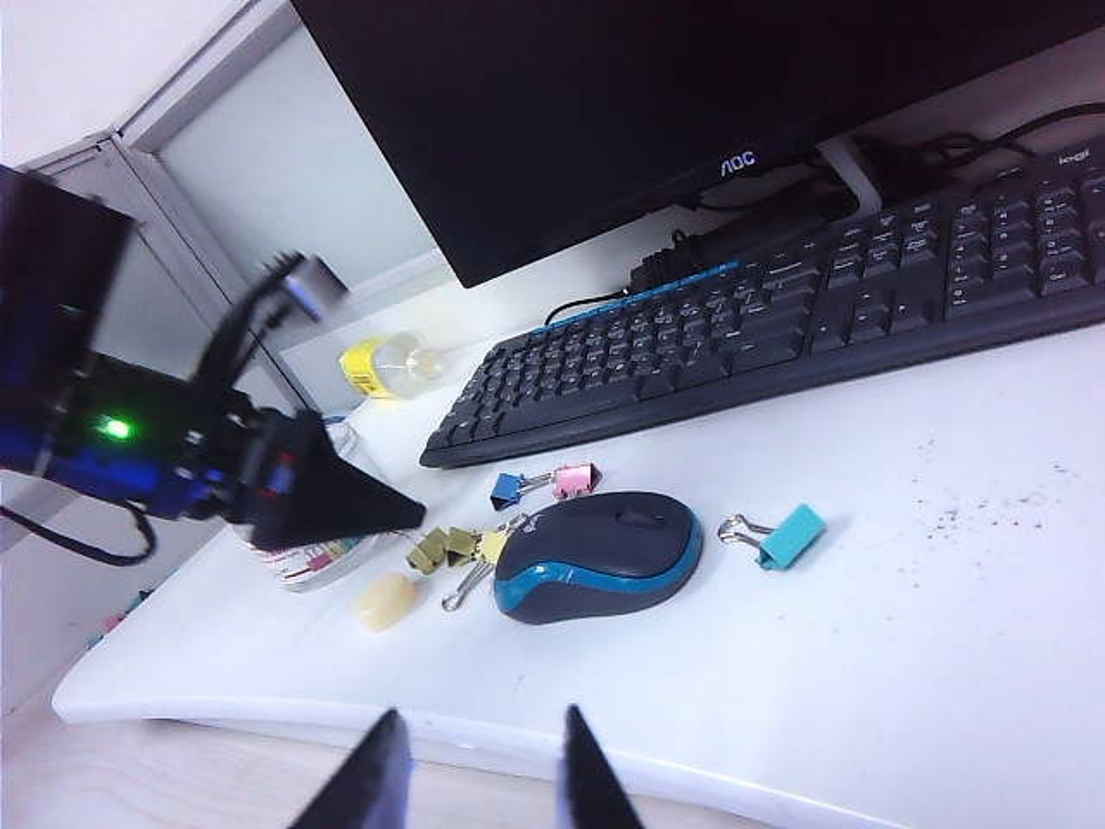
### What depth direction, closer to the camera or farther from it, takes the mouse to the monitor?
farther

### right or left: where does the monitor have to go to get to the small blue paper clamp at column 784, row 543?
right

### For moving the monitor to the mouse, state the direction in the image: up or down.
down

